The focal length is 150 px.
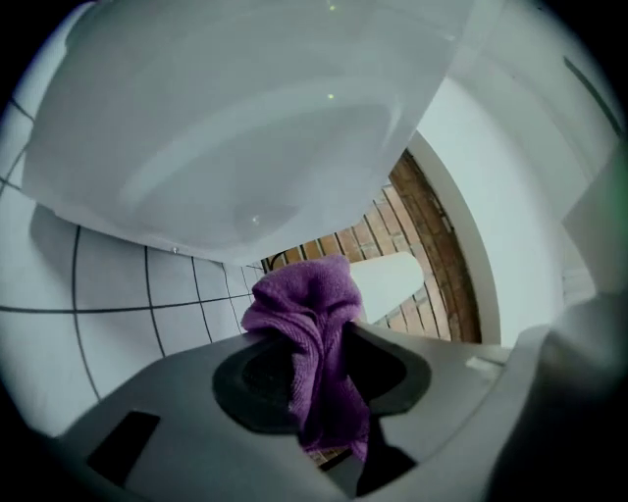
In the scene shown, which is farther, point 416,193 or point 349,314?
point 416,193

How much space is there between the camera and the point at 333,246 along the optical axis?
1.540ft

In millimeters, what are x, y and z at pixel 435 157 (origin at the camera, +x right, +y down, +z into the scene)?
(423, -336, 395)

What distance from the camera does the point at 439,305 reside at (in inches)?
16.84

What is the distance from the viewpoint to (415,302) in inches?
17.07

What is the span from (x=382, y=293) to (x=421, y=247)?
311 millimetres

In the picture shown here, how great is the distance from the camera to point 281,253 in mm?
462

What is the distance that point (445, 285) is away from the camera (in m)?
0.439

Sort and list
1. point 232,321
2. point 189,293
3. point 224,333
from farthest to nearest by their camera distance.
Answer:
point 232,321 > point 224,333 > point 189,293

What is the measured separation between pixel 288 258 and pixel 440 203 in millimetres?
634

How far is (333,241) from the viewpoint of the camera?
473 millimetres

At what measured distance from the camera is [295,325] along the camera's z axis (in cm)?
7.8

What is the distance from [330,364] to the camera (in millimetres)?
79

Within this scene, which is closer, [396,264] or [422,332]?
[396,264]

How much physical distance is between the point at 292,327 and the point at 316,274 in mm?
34

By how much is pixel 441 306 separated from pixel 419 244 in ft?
0.796

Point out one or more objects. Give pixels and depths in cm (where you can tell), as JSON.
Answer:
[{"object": "purple cloth", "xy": [314, 332], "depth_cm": 8.0}, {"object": "microwave", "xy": [245, 127]}]

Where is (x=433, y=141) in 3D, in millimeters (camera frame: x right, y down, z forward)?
(435, -410, 394)
